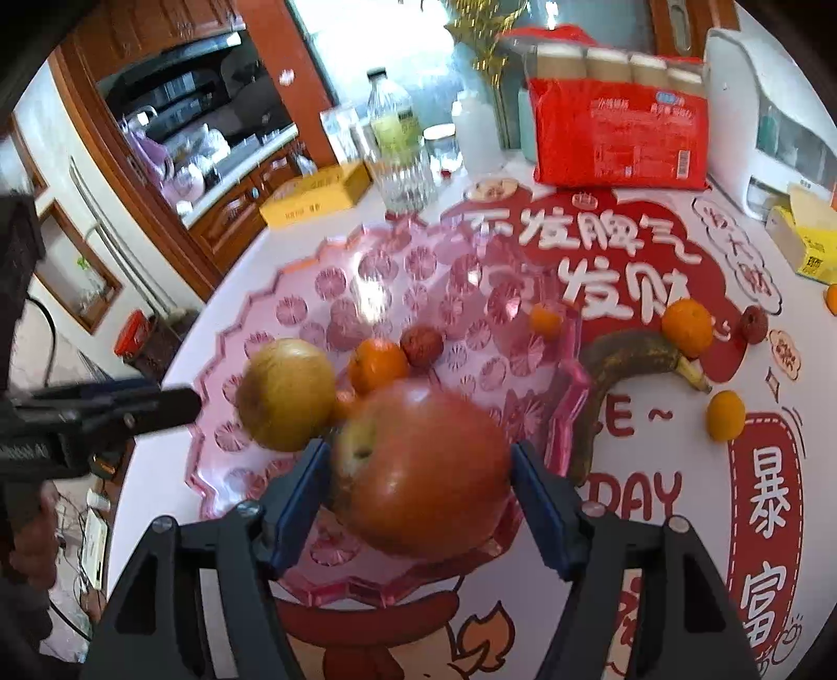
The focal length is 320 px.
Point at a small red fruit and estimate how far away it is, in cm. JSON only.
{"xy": [421, 346], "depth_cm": 22.8}
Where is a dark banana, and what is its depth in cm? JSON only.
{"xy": [623, 366], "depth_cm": 17.9}
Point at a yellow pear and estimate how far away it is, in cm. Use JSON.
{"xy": [285, 395], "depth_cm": 16.7}
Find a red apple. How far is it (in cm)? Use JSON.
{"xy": [424, 468], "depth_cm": 9.6}
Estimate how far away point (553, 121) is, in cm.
27.7
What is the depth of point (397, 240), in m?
0.259
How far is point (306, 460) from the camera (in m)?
0.099
